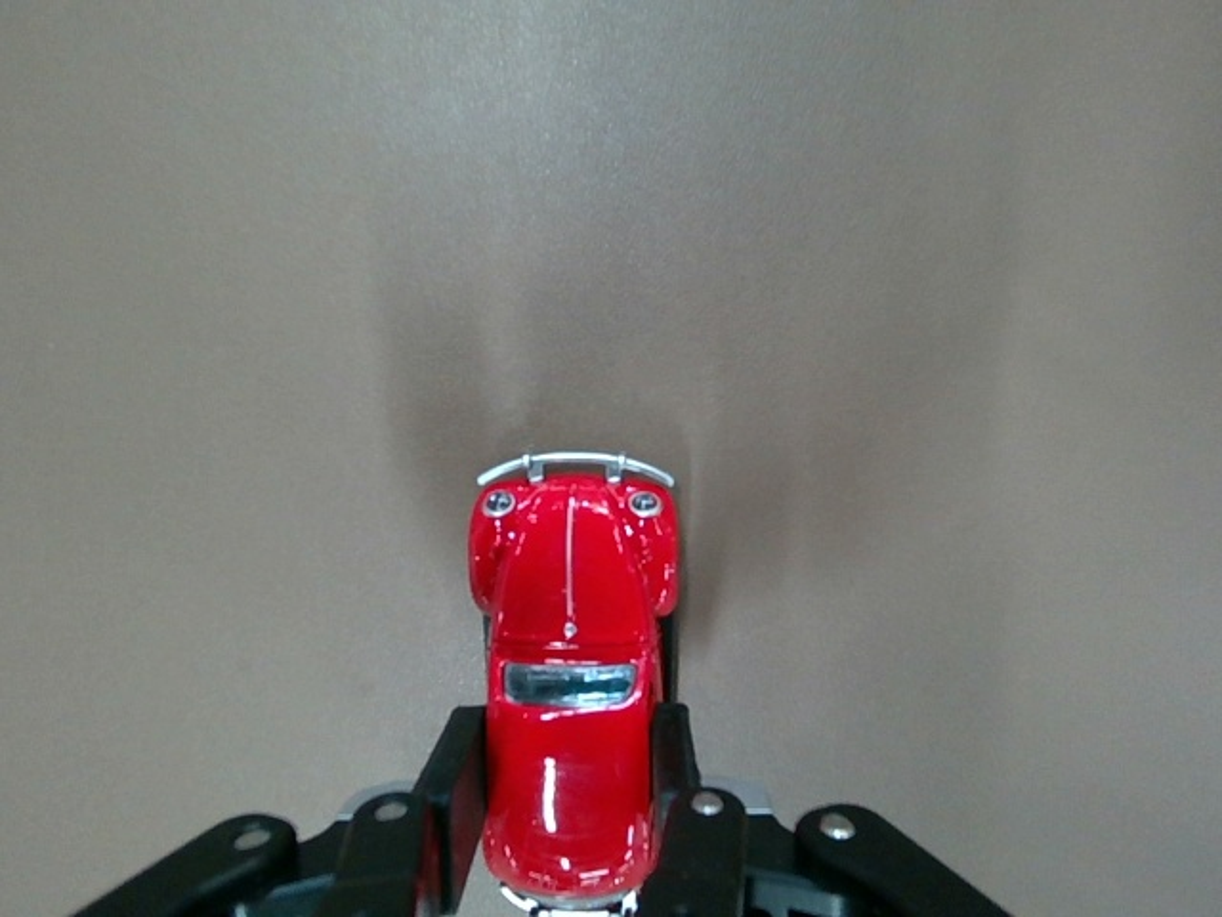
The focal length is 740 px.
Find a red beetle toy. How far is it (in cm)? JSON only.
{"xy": [575, 530], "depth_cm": 14.3}
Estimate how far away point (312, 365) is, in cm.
16.7
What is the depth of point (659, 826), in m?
0.121
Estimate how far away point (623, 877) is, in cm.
14.0
